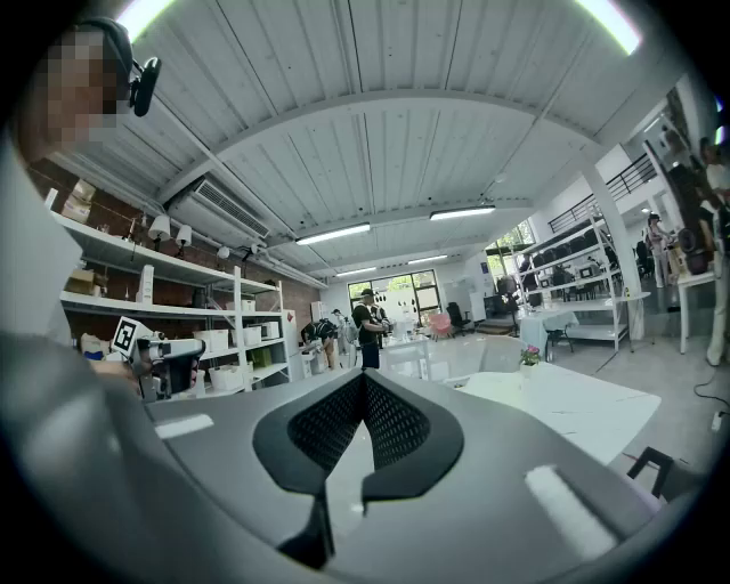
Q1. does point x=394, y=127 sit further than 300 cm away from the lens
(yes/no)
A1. no

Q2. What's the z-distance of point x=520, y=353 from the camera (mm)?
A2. The depth is 769 mm.

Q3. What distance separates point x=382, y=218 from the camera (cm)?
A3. Depth: 288.3 cm.

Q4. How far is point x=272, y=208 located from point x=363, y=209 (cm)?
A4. That's roughly 146.3 cm.

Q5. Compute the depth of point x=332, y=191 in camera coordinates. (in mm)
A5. It's roughly 2220 mm from the lens.

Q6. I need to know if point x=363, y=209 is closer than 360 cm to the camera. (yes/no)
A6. yes

